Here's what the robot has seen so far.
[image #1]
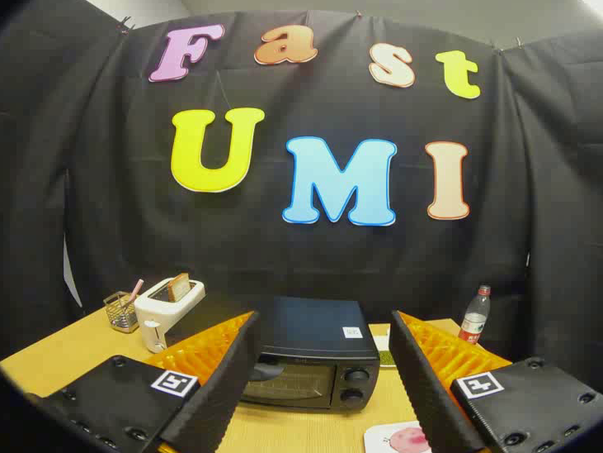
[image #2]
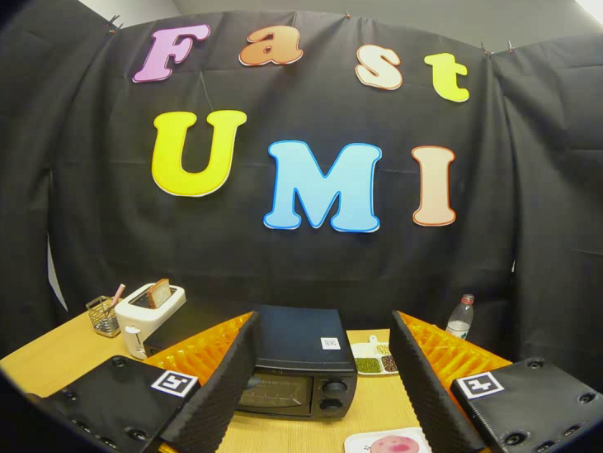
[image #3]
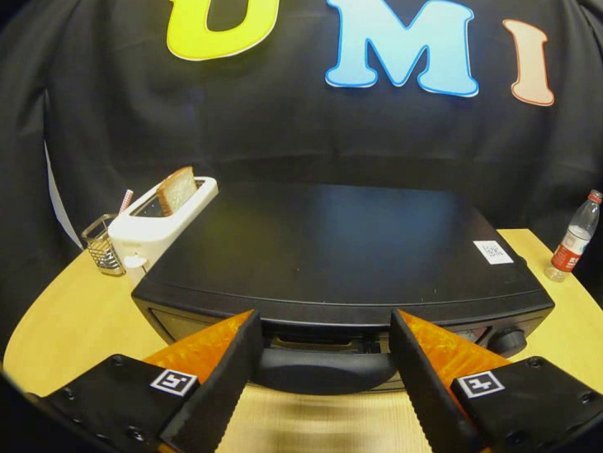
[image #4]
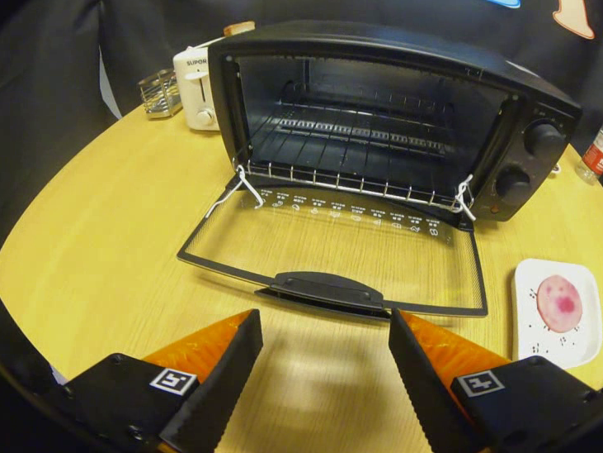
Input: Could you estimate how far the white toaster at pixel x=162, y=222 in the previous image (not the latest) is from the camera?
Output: 292 millimeters.
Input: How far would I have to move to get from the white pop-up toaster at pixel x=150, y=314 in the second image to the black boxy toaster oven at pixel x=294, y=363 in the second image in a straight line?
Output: 326 millimeters.
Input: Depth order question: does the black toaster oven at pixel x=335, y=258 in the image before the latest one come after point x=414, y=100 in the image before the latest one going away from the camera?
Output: No.
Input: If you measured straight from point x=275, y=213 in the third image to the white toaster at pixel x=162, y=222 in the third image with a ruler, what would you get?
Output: 147 millimeters.
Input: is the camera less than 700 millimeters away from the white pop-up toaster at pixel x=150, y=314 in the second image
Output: Yes.
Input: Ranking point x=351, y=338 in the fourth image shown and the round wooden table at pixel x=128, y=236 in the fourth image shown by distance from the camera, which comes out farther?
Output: The round wooden table at pixel x=128, y=236 in the fourth image shown.
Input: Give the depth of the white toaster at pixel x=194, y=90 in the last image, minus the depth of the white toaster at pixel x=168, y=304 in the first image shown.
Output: -144 millimeters.
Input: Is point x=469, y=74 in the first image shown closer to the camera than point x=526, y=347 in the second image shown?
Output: No.
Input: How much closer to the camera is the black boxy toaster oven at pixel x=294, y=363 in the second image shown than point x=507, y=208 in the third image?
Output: 239 millimeters.
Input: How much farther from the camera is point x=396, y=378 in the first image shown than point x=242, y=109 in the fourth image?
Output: 234 millimeters.
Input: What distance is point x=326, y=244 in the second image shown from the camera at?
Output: 773 millimeters.
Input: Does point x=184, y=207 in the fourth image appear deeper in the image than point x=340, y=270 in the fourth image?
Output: Yes.
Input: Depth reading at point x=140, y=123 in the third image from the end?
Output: 699 millimeters.
